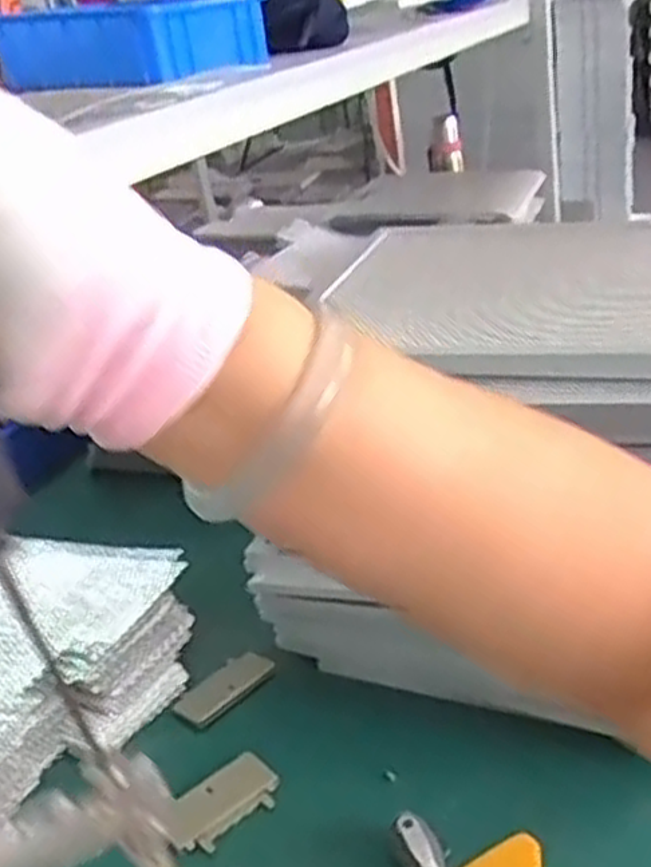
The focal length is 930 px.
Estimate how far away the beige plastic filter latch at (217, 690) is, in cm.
80.9
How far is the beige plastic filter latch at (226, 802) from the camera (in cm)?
69.4
